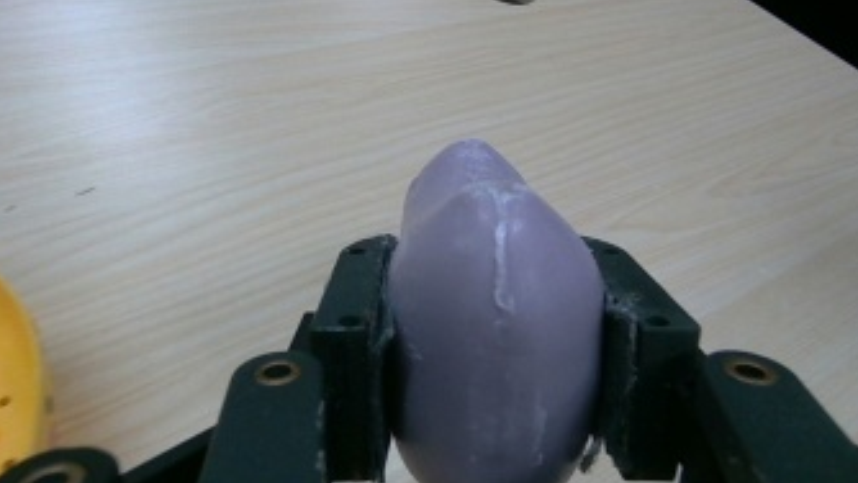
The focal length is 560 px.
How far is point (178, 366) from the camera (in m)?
0.237
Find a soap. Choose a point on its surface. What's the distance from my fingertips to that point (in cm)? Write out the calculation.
Where the fingertips would meet: at (481, 278), depth ≈ 11.4 cm
Soap: at (497, 289), depth ≈ 7.2 cm
Ahead = object depth - fingertip depth = 7.2 - 11.4 = -4.2 cm
Right of the fingertips ≈ -0.1 cm
Down from the fingertips ≈ -0.1 cm
Straight-line distance = sqrt(ahead^2 + right^2 + down^2) = sqrt((-4.2)^2 + (-0.1)^2 + (-0.1)^2) = 4.2 cm
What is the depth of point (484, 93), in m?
0.397
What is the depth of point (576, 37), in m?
0.474
